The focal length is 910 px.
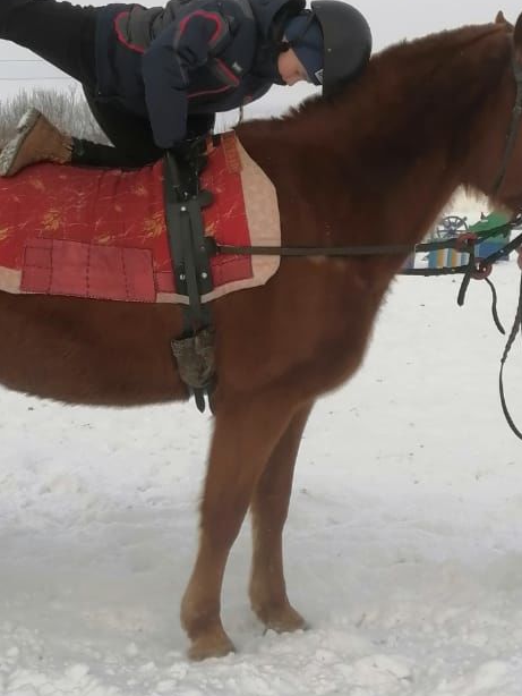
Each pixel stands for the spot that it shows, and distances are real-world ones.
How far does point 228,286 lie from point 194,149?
1.81ft

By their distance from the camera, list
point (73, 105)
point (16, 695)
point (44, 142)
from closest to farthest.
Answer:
point (16, 695)
point (44, 142)
point (73, 105)

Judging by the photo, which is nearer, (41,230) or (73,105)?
(41,230)

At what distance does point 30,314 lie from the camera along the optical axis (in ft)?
11.1

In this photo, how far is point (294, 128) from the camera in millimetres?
3474

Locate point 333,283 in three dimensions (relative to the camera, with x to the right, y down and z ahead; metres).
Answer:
(0.26, -0.23, 3.31)

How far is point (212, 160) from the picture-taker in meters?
3.35

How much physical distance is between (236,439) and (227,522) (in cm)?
32

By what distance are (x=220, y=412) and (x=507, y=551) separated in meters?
1.85

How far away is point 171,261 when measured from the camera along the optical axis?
3235 millimetres

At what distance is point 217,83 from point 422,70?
0.75 meters

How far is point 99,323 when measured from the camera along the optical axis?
11.2 feet

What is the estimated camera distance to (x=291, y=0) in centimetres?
324

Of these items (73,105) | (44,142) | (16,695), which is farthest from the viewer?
(73,105)

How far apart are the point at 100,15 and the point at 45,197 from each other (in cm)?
74

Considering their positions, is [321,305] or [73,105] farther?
[73,105]

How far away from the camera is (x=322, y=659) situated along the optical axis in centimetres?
331

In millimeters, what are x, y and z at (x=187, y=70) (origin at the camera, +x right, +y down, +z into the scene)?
(-250, -942, 3050)

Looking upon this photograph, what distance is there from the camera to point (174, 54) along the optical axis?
2980 mm

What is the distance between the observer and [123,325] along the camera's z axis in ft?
11.1

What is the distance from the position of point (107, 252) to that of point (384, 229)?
3.36ft

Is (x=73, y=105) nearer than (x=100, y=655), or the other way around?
(x=100, y=655)

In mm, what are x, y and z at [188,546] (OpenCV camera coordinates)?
(-357, 966, 4474)
